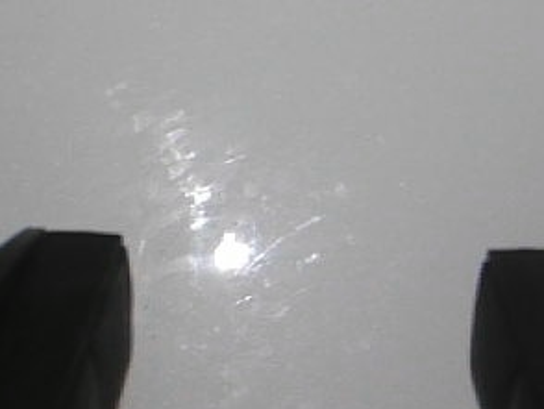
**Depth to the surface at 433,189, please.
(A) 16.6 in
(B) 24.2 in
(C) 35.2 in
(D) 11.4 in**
A

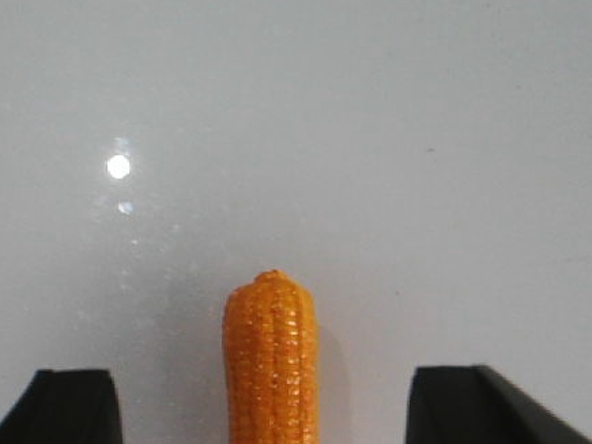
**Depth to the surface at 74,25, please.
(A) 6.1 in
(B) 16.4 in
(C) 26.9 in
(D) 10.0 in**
B

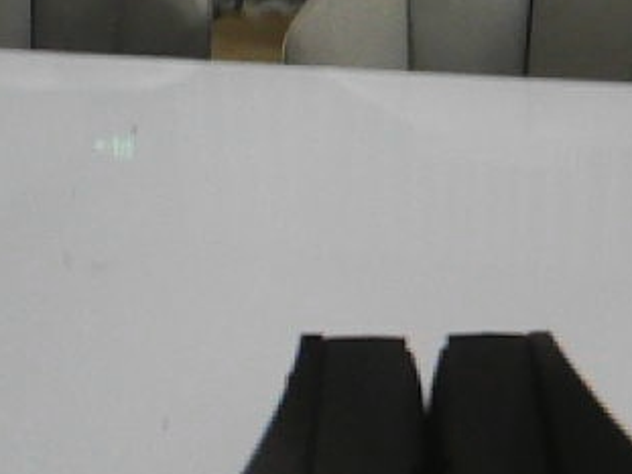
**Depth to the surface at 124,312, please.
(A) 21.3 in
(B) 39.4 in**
A

